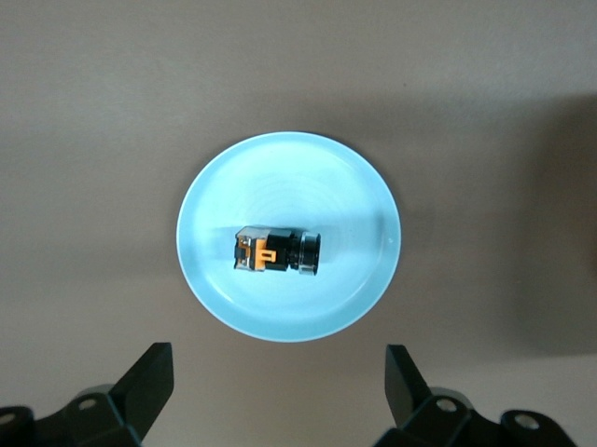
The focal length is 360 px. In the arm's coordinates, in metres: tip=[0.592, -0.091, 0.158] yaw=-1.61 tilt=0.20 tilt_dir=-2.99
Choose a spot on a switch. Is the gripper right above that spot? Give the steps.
Switch: pixel (277, 252)
Spot straight below the gripper: (281, 263)
Offset right in the image: about -0.003 m
Offset up in the image: about 0.009 m
Image right, in the arm's axes = (cos(yaw), sin(yaw)) = (cos(-1.61), sin(-1.61)) = (-0.039, -0.999)
Image up, in the arm's axes = (-sin(yaw), cos(yaw)) = (0.999, -0.039)
Move = offset right * image right + offset up * image up = -0.003 * (-0.039, -0.999) + 0.009 * (0.999, -0.039) = (0.009, 0.003) m
Goal = tip + move = (0.592, -0.091) + (0.009, 0.003) = (0.601, -0.088) m
Length of the move = sqrt(0.009^2 + 0.003^2) = 0.009 m
Lined up (within 0.02 m)? 0.009 < 0.02, so yes
